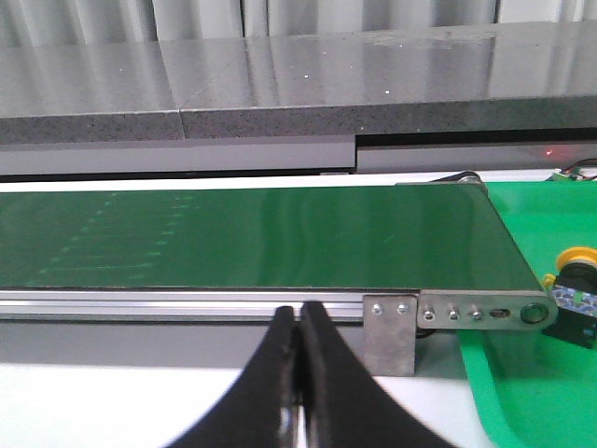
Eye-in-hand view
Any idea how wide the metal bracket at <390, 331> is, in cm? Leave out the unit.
3.3
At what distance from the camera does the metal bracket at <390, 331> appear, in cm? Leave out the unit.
29.6
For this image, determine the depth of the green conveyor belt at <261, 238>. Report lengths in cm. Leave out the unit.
35.3
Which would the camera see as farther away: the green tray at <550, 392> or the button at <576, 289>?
button
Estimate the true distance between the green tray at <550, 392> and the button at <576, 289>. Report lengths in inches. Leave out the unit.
3.3
